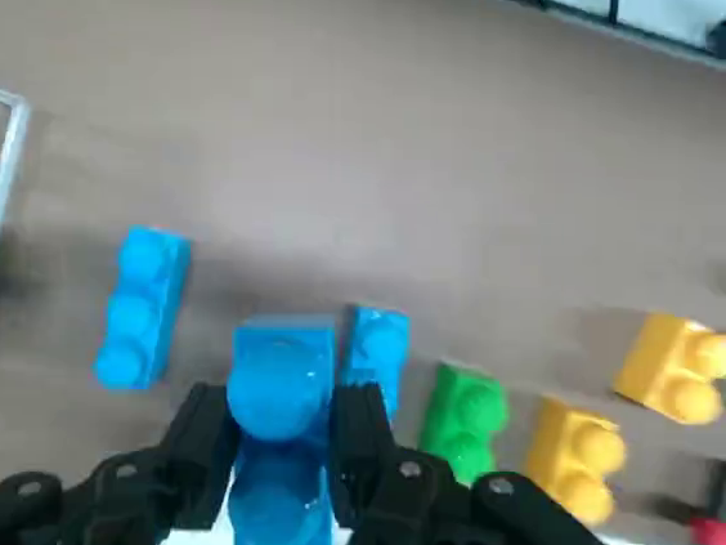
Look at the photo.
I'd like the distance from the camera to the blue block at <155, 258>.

about 283 mm

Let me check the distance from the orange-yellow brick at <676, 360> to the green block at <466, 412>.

about 146 mm

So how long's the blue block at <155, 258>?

about 92 mm

